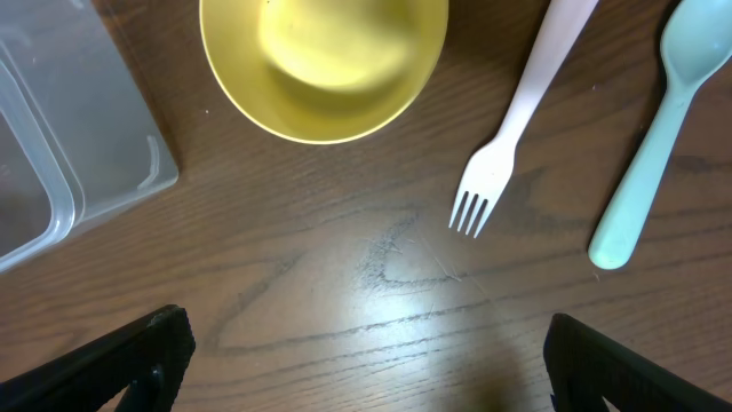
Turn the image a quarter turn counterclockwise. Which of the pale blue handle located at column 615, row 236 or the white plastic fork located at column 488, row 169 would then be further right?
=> The pale blue handle.
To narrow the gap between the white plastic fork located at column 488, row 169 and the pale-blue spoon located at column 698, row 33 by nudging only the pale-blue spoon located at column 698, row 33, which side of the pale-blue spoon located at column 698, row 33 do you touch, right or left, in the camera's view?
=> Right.
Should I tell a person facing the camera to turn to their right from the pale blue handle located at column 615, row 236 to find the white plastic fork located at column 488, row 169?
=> Yes.
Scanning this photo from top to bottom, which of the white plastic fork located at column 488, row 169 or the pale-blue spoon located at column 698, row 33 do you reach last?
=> The white plastic fork.
